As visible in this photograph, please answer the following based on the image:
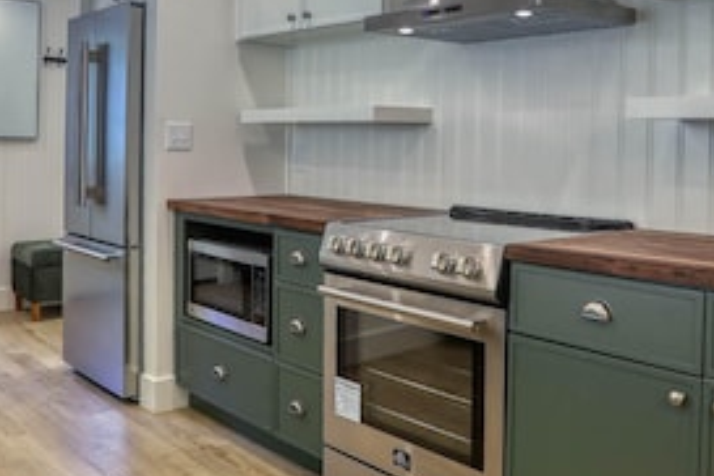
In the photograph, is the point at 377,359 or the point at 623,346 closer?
the point at 623,346

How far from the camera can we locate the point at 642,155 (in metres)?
2.60

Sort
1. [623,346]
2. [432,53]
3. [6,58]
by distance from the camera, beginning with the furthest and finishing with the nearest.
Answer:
[6,58]
[432,53]
[623,346]

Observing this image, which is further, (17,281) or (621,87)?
(17,281)

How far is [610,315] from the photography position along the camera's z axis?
6.59ft

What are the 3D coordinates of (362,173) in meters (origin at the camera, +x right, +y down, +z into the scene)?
(0.03, -0.29, 3.66)

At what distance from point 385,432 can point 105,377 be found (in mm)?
1848

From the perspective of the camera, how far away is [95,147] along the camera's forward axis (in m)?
3.98

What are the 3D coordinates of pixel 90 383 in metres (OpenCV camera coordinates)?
(-1.27, 0.68, 4.22)

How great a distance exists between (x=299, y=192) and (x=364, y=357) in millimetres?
1448

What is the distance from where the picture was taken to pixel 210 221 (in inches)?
139

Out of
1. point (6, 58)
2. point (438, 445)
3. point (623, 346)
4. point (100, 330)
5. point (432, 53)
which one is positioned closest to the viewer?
point (623, 346)

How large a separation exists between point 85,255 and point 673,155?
9.05ft

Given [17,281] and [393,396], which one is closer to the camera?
[393,396]

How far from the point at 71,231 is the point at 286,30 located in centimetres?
156

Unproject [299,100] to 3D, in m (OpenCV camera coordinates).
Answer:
(-0.27, -0.66, 4.01)

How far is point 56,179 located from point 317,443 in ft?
12.0

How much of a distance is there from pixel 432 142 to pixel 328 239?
2.49 feet

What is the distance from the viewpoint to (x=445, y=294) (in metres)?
2.38

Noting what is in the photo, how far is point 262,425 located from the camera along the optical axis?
10.8ft

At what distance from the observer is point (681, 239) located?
7.68ft

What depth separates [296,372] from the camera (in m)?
3.08

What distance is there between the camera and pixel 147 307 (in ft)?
12.5
